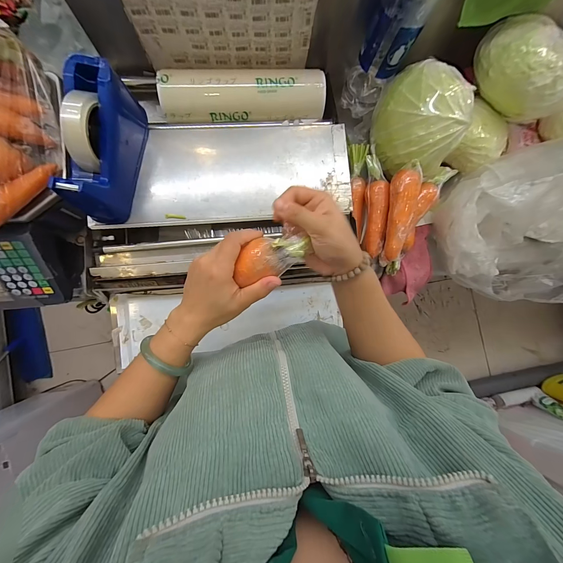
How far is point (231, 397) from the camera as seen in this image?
0.800ft

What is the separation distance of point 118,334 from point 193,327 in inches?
11.05

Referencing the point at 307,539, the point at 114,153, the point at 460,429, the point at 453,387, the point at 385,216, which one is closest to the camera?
the point at 307,539

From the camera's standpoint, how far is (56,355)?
1.261 metres

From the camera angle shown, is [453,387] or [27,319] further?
[27,319]

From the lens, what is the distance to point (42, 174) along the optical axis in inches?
15.24

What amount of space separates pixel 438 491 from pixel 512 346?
1.728 meters

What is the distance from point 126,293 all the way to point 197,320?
0.271 meters

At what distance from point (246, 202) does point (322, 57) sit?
1.220 ft

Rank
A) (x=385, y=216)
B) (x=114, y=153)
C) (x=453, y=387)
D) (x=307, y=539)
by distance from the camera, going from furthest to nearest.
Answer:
(x=385, y=216), (x=114, y=153), (x=453, y=387), (x=307, y=539)

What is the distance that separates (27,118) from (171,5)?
11.09 inches

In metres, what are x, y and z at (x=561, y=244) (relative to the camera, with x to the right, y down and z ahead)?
(0.646, -0.085, 0.598)

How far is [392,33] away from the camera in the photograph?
41.9 cm

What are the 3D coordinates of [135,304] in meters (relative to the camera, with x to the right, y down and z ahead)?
(-0.267, 0.042, 0.460)

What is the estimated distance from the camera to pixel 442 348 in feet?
4.638

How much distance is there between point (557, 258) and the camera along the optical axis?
0.621 m

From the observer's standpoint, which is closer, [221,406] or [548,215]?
[221,406]

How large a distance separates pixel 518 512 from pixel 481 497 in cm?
1.5

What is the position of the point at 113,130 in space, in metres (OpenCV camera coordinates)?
(-0.247, -0.222, 0.369)

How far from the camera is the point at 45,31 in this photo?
1.015 metres

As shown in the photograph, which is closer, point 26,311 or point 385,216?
point 385,216

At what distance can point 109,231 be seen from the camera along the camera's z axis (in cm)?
49.6

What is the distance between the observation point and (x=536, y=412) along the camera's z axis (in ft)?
3.995
